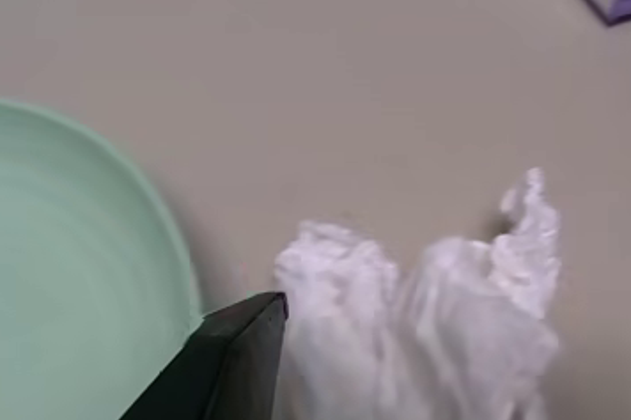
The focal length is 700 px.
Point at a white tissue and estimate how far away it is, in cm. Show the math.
Pixel: (413, 388)
Opposite edges: (293, 411), (539, 379)
Apparent size = √((539 - 293)² + (411 - 379)²) = 248 px
Actual size ≈ 5.8 cm
Distance = focal length · actual size / apparent size = 700 · 5.8 / 248 = 16.4 cm
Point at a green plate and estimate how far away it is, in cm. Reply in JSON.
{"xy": [23, 295], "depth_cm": 18.7}
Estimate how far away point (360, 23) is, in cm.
26.1
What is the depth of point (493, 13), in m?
0.26
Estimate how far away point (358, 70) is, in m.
0.25
